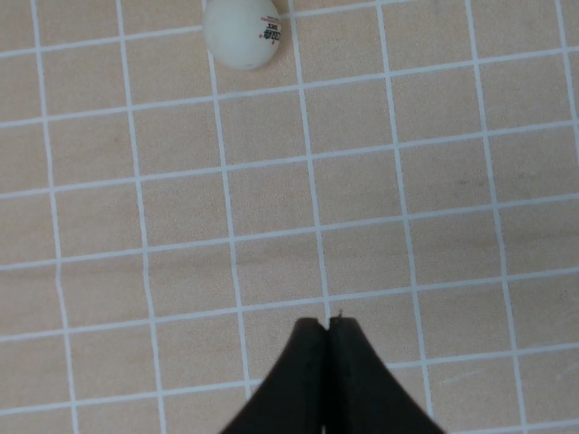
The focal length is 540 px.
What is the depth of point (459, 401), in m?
0.290
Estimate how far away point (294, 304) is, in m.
0.295
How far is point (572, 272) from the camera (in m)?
0.291
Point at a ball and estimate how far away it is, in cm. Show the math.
Location: (241, 22)
Opposite edges: (204, 34), (280, 34)
Apparent span = 280 - 204 = 76 px
Physical span ≈ 3.8 cm
Depth = focal length * physical span / apparent span = 540 * 3.8 / 76 = 27.0 cm
